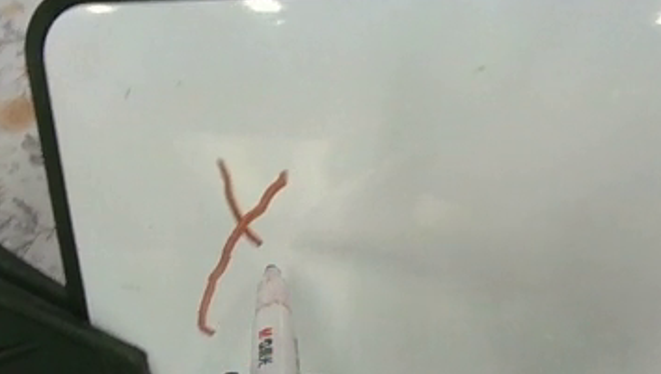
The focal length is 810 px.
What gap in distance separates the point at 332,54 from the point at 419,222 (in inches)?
2.00

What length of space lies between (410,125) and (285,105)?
34mm

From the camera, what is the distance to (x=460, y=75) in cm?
21.0

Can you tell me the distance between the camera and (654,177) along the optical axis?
0.206 m

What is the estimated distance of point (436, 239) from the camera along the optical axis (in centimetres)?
22.5

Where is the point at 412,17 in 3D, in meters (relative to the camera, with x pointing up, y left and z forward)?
(0.041, -0.020, 0.208)

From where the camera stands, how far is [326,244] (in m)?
0.232

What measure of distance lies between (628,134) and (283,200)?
0.091m

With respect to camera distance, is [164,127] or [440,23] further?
[164,127]

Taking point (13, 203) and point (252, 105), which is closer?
point (252, 105)

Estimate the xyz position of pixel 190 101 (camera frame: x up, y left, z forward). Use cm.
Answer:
(2.3, 3.9, 22.4)

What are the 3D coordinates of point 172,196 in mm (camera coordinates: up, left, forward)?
(-3, 46, 234)

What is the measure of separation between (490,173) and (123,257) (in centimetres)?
11.1

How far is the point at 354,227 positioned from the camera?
22.8 centimetres

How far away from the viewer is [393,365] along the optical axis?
9.57 inches

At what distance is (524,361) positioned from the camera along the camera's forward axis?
0.231m

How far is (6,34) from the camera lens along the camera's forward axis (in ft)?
1.771

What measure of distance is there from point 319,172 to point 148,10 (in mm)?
63

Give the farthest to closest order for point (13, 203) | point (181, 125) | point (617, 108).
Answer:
1. point (13, 203)
2. point (181, 125)
3. point (617, 108)

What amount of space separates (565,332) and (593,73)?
0.233 feet

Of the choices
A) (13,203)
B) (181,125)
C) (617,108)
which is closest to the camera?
(617,108)

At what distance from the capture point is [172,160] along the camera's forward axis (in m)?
0.231
